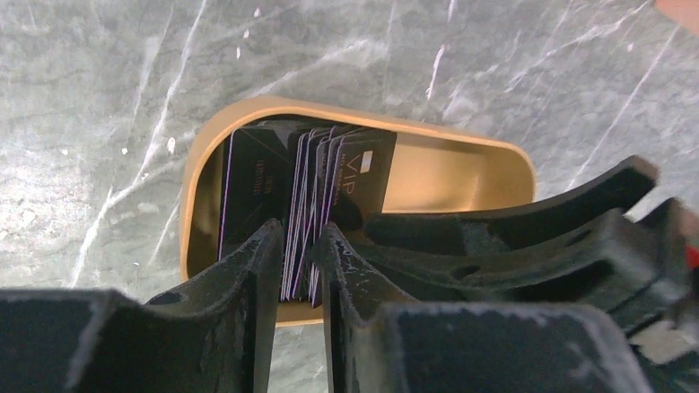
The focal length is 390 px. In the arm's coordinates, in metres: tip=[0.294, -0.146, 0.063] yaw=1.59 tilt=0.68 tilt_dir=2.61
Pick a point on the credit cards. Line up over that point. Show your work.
Credit cards: at (306, 187)
Where the gripper would land: (278, 199)
Offset right in the image ≈ 0.013 m
Offset up in the image ≈ 0.005 m
Image right, in the arm's axes = (cos(yaw), sin(yaw)) = (cos(1.59), sin(1.59)) = (-0.019, 1.000)
Image up, in the arm's axes = (-sin(yaw), cos(yaw)) = (-1.000, -0.019)
Move = offset right × image right + offset up × image up = 0.013 × (-0.019, 1.000) + 0.005 × (-1.000, -0.019) = (-0.005, 0.013) m
Target = tip + move = (0.294, -0.146) + (-0.005, 0.013) = (0.289, -0.133) m
Length of the move = √((-0.005)² + 0.013²) = 0.014 m
Lined up already (within 0.02 m)? 0.014 < 0.02, so yes
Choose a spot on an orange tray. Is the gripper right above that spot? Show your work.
Orange tray: at (476, 173)
Where the gripper would land: (278, 199)
Offset right in the image ≈ 0.139 m
Offset up in the image ≈ -0.010 m (as if seen from straight overhead; perspective puts the point's pixel above the landing spot)
Image right, in the arm's axes = (cos(yaw), sin(yaw)) = (cos(1.59), sin(1.59)) = (-0.019, 1.000)
Image up, in the arm's axes = (-sin(yaw), cos(yaw)) = (-1.000, -0.019)
Move = offset right × image right + offset up × image up = 0.139 × (-0.019, 1.000) + (-0.010) × (-1.000, -0.019) = (0.007, 0.139) m
Target = tip + move = (0.294, -0.146) + (0.007, 0.139) = (0.301, -0.007) m
Length of the move = √(0.007² + 0.139²) = 0.139 m
Lined up (within 0.02 m)? 0.139 ≥ 0.02, so no
